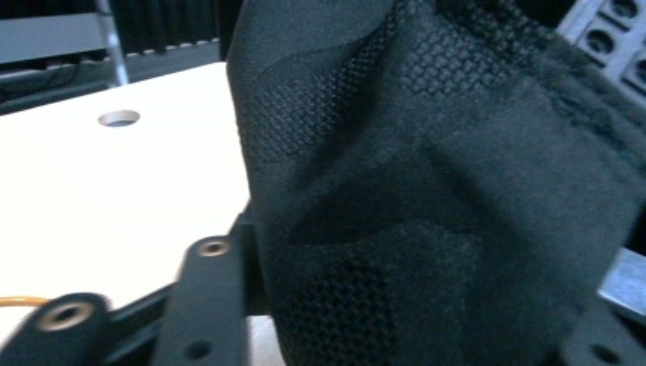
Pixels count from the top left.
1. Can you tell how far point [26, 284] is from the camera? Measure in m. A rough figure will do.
0.24 meters
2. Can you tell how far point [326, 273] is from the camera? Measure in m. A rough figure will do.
0.06 meters
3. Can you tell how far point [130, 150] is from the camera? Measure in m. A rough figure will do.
0.38 meters
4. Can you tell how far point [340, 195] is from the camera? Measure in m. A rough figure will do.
0.06 meters
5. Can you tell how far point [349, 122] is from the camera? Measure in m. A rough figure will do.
0.07 meters
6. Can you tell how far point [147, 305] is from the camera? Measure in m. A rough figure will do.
0.07 meters
